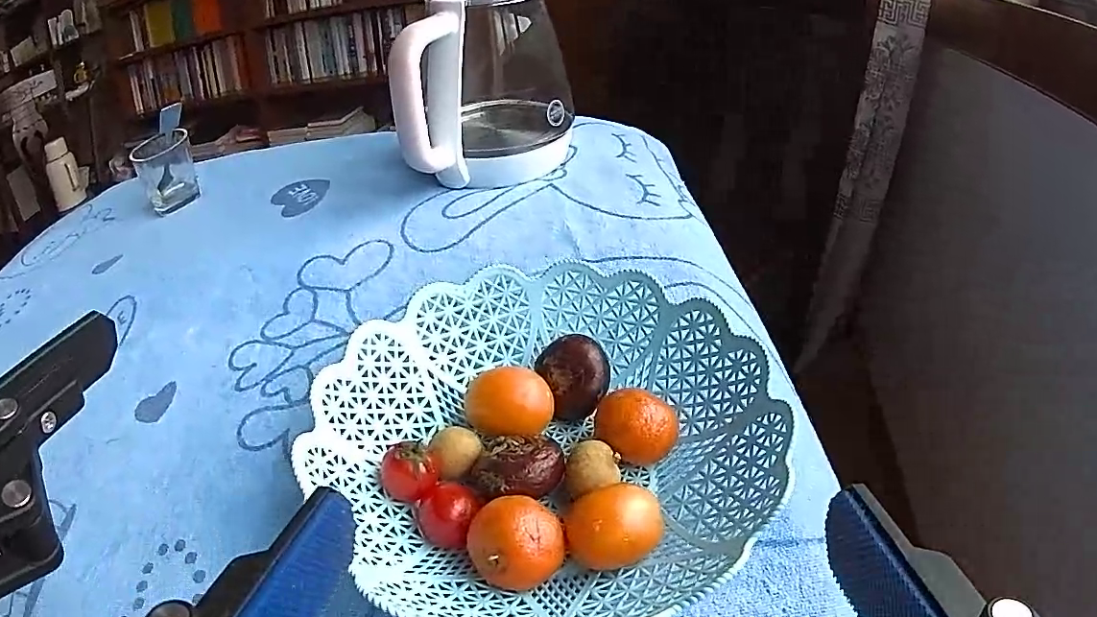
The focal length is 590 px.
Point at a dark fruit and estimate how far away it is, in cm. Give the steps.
Location: (513, 462)
Edges: (473, 467), (564, 465)
Span in pixels = sqrt((564 - 473)^2 + (467 - 465)^2) = 91 px
Physical span ≈ 4.0 cm
Distance = focal length * physical span / span in pixels = 590 * 4.0 / 91 = 25.9 cm
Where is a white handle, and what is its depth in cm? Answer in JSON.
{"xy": [423, 155], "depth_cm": 45.6}
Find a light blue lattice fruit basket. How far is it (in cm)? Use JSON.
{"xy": [401, 376], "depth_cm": 29.3}
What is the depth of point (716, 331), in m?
0.288
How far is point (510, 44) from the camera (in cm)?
46.2
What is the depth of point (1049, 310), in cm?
56.7
